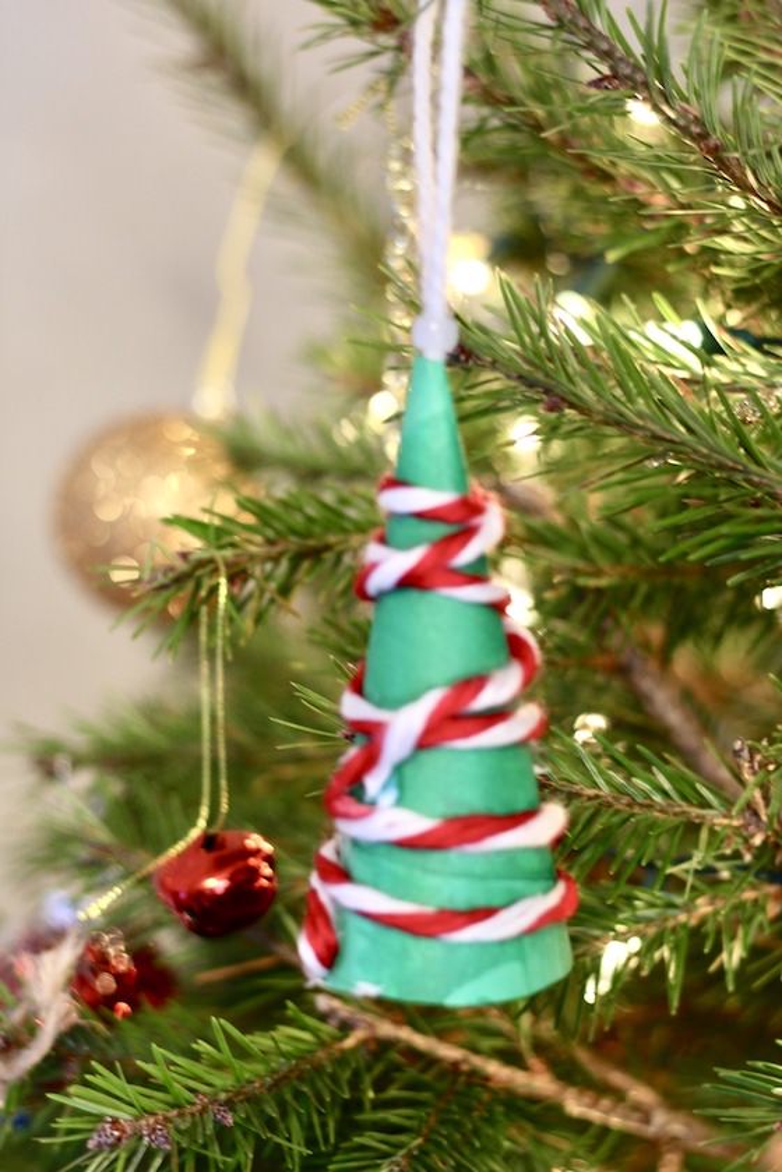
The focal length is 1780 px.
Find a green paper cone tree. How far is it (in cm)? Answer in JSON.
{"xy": [443, 776], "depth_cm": 24.2}
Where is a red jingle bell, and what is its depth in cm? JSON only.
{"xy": [219, 882], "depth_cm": 27.9}
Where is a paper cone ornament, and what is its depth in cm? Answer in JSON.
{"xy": [440, 759], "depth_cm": 24.2}
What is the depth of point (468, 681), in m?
0.243
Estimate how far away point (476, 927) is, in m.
0.241
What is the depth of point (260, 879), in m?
0.282
